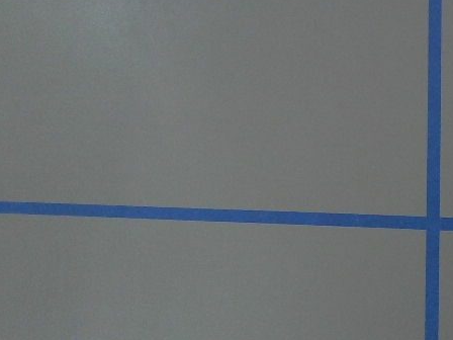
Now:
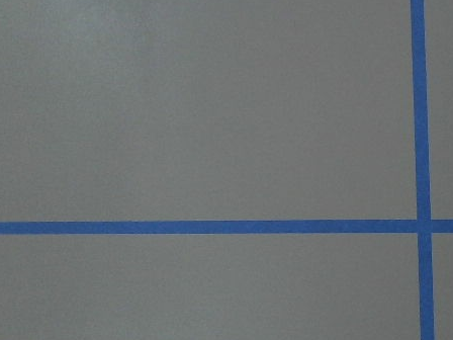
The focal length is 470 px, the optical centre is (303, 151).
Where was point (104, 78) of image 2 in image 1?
[125, 66]
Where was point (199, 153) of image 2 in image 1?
[216, 143]
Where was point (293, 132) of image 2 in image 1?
[309, 127]
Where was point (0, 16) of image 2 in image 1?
[24, 1]
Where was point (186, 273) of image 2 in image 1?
[199, 260]
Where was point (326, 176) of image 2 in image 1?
[339, 171]
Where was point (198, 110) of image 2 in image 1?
[217, 102]
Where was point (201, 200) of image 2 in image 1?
[216, 190]
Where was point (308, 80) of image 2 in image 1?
[326, 77]
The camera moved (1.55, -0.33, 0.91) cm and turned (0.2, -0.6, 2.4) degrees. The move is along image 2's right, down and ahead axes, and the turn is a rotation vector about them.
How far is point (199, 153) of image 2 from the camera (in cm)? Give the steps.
In image 1: (216, 143)
Lens distortion: small
Without the rotation = (216, 143) rotated by (-0.2, 0.6, -2.4) degrees = (221, 148)
Parallax in x = 221 - 199 = 22 px
Pixels from centre = 221 - 303 = -82 px
Depth = (focal length * move right - pixels from centre * move ahead) / parallax = (470 * 1.55 - (-82) * 0.91) / 22 = (728.5 - (-74.62)) / 22 = 803.12 / 22 = 36.5 cm
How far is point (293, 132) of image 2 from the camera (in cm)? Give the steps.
In image 1: (309, 127)
Lens distortion: small
Without the rotation = (309, 127) rotated by (-0.2, 0.6, -2.4) degrees = (313, 128)
Parallax in x = 313 - 293 = 20 px
Pixels from centre = 313 - 303 = 10 px
Depth = (focal length * move right - pixels from centre * move ahead) / parallax = (470 * 1.55 - 10 * 0.91) / 20 = (728.5 - 9.1) / 20 = 719.4 / 20 = 36.0 cm
